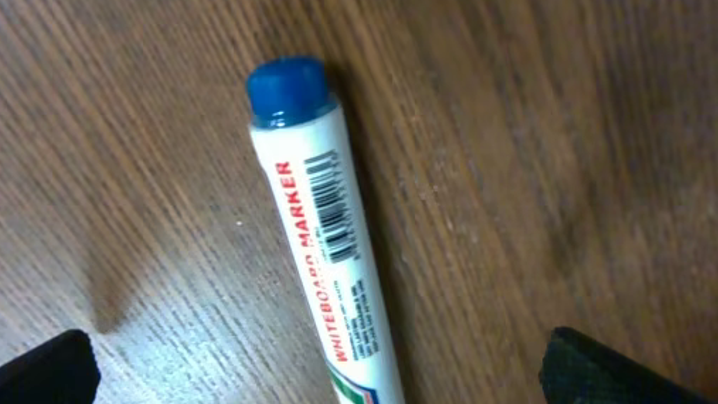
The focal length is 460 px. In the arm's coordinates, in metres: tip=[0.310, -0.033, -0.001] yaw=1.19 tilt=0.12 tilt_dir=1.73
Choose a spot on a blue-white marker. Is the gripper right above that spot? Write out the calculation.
Blue-white marker: pixel (300, 139)
Going straight down, the gripper lands at: (321, 352)
Gap right in the image ≈ -0.004 m
Gap up in the image ≈ 0.047 m
Image right, in the arm's axes = (cos(yaw), sin(yaw)) = (cos(1.19), sin(1.19)) = (0.372, 0.928)
Image up, in the arm's axes = (-sin(yaw), cos(yaw)) = (-0.928, 0.372)
Move = gap right × image right + gap up × image up = -0.004 × (0.372, 0.928) + 0.047 × (-0.928, 0.372) = (-0.045, 0.014) m
Goal = tip + move = (0.310, -0.033) + (-0.045, 0.014) = (0.265, -0.019) m
Length of the move = √((-0.045)² + 0.014²) = 0.047 m
Lined up (within 0.02 m)? 0.047 ≥ 0.02, so no
